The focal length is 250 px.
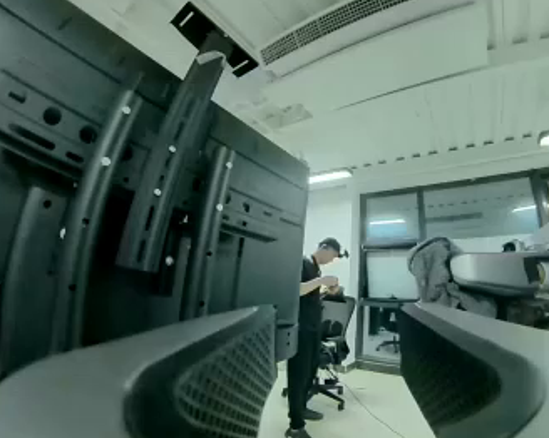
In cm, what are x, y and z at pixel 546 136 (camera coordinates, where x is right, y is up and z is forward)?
(238.6, 68.5, 134.8)

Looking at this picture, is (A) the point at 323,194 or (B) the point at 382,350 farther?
(A) the point at 323,194

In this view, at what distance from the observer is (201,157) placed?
55.6cm

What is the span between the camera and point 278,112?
255.9cm

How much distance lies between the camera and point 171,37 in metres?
1.766

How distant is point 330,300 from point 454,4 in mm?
2763

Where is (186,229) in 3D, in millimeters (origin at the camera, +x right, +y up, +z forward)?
(-188, -25, 553)

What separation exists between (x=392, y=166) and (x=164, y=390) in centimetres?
378.0

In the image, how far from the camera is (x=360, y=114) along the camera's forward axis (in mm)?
2371

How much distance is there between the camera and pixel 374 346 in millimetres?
3559

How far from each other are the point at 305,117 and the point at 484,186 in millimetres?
2703

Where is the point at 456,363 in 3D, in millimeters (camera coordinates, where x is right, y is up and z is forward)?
(48, -43, 56)

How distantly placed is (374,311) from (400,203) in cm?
176.5

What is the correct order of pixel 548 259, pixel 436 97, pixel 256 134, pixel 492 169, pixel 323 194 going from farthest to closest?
pixel 323 194 → pixel 492 169 → pixel 436 97 → pixel 256 134 → pixel 548 259

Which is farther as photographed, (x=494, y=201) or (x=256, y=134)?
(x=494, y=201)

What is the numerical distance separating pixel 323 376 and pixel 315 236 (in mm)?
2316

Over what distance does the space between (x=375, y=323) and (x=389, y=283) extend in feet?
2.325

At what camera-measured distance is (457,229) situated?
9.625 feet

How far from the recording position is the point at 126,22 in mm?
1644

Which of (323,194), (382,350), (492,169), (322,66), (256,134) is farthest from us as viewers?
(323,194)

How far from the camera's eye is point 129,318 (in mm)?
476

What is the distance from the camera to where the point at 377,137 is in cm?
278.8

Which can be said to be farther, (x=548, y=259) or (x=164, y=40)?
(x=164, y=40)
